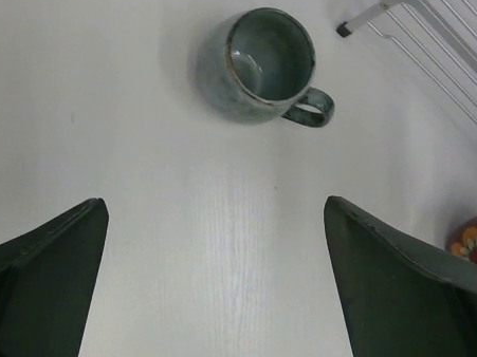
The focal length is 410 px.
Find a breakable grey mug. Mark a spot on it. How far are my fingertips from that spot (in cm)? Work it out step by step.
Where the fingertips would meet: pixel (214, 208), depth ≈ 14.9 cm
Breakable grey mug: pixel (256, 59), depth ≈ 38.8 cm
Forward = object depth − fingertip depth = 38.8 − 14.9 = 23.9 cm
Right of the fingertips ≈ 4.1 cm
Down from the fingertips ≈ -10.9 cm
Distance = √(forward² + right² + down²) = √(23.9² + 4.1² + (-10.9)²) = 26.6 cm
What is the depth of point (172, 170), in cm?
38.3
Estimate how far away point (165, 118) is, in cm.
38.5
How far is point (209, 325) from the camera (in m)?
0.384
